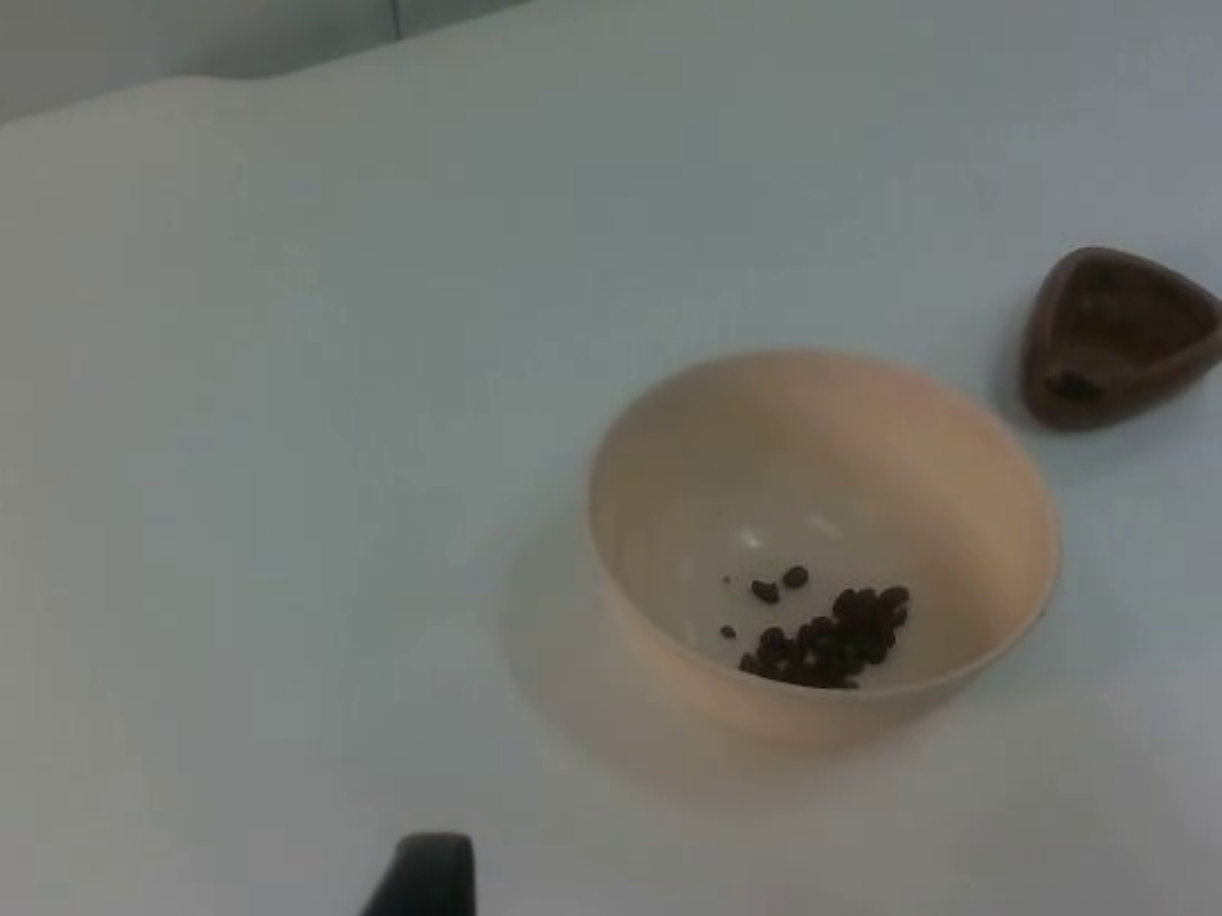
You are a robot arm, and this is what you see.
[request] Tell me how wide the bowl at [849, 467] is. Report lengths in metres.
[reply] ~0.142 metres
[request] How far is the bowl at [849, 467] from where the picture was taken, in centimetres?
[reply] ~49.0 centimetres
